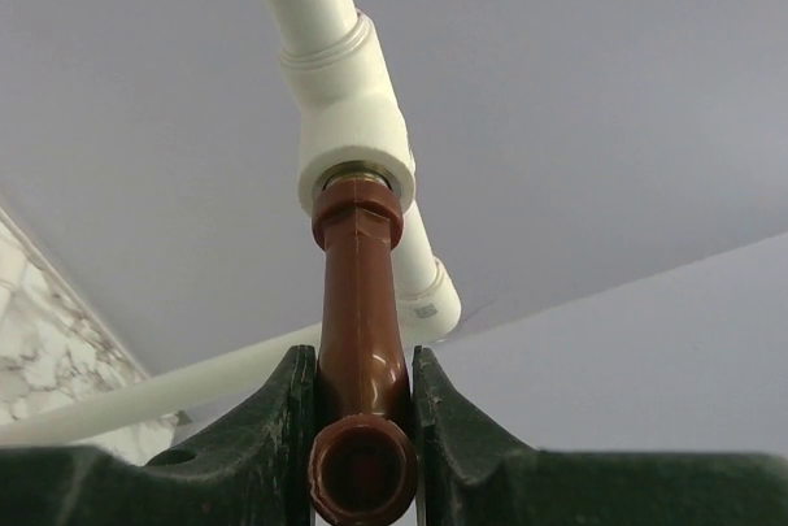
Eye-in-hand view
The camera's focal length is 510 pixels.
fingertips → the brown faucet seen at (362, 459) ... 5 centimeters
